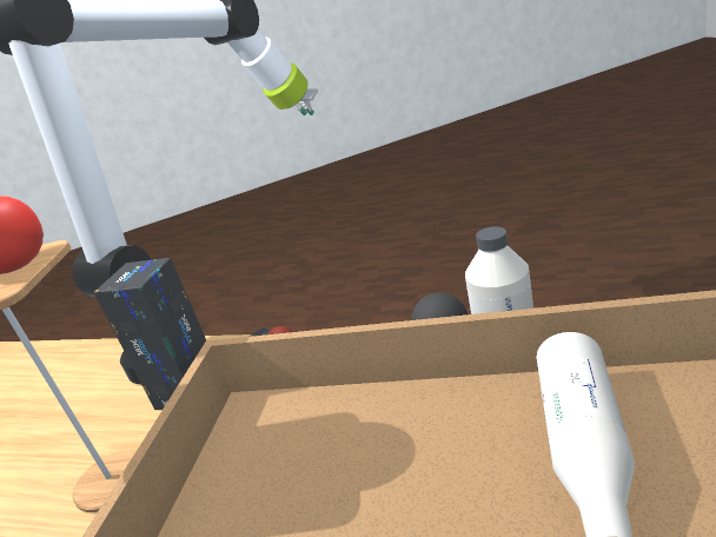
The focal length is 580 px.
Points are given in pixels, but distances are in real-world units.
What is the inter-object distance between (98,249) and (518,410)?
1.709ft

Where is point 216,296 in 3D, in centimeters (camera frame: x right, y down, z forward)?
(-60.5, 11.9, 246.0)

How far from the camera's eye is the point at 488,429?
568 mm

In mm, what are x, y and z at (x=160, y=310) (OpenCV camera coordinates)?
(-224, 48, 652)

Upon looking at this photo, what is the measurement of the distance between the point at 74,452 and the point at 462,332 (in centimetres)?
48.2

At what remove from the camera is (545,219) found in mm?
2365

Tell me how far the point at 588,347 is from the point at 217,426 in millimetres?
405

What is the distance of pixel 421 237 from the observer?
2.49m

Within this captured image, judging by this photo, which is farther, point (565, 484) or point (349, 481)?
point (349, 481)

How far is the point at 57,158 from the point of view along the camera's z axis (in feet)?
2.19

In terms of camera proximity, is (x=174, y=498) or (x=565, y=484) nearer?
(x=565, y=484)

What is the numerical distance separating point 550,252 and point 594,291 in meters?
0.30

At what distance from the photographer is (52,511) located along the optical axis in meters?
0.60

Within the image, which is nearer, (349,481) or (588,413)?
(588,413)

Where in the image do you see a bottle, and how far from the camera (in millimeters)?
(590, 451), 449 millimeters

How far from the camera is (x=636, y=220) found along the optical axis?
7.182ft

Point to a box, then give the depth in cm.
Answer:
(152, 324), 64.7 cm

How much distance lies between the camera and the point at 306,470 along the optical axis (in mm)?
572

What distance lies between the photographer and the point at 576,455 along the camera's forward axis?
1.486ft
